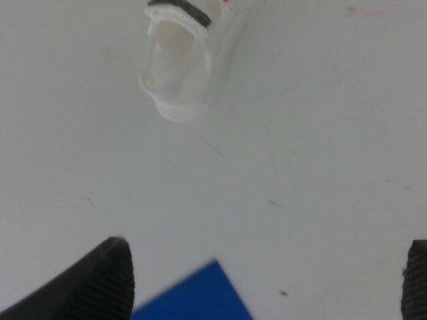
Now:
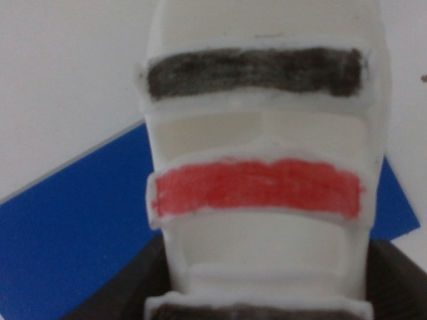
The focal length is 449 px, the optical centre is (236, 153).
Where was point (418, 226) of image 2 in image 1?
out of view
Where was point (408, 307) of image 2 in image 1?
on the gripper
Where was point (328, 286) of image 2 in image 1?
out of view
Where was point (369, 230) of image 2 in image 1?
out of view
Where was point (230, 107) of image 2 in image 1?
out of view
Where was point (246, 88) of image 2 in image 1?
out of view
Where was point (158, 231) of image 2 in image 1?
out of view
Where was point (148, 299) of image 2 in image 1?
on the gripper
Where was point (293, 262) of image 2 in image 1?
out of view
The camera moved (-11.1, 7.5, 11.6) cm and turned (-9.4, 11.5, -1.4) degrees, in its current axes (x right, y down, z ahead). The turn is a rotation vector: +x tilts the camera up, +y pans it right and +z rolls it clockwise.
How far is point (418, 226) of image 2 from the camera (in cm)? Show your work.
Match in image 1: out of view, so can't triangulate
Estimated depth ~ 19.6 cm
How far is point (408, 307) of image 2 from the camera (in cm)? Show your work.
Match in image 1: it moves with the camera, so can't triangulate
Estimated depth ~ 8.7 cm
